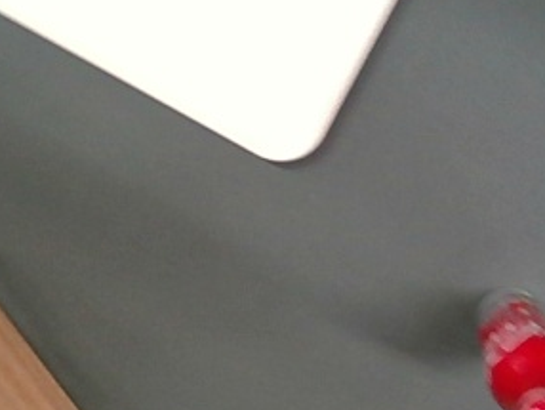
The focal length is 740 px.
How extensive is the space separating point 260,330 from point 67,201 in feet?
0.59

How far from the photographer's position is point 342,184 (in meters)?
0.54

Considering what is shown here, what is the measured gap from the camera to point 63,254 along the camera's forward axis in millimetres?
594

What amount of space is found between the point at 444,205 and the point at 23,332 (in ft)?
1.17

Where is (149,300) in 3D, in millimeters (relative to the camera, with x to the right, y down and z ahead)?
(-96, 76, 584)

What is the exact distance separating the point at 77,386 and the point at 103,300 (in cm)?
7.9

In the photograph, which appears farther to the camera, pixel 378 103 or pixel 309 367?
pixel 309 367

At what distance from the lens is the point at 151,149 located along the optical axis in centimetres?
56.7

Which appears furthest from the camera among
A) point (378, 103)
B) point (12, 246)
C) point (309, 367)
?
point (12, 246)

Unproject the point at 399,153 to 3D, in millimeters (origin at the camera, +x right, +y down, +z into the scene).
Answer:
(92, -37, 530)

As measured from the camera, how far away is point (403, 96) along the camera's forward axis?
1.719ft

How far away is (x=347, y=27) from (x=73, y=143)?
22.7 centimetres

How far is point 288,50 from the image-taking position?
53.4 cm

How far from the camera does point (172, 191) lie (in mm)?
568

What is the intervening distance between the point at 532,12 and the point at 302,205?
0.21 metres

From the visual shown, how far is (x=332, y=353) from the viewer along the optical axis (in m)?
0.56

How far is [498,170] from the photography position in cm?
51.7

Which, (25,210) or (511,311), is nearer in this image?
(511,311)

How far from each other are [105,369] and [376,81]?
31.4cm

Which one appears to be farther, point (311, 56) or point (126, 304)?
point (126, 304)

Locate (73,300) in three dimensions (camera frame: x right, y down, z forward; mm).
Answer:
(-159, 77, 598)

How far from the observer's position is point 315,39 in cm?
53.0

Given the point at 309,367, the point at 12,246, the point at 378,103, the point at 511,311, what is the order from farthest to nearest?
the point at 12,246 → the point at 309,367 → the point at 378,103 → the point at 511,311
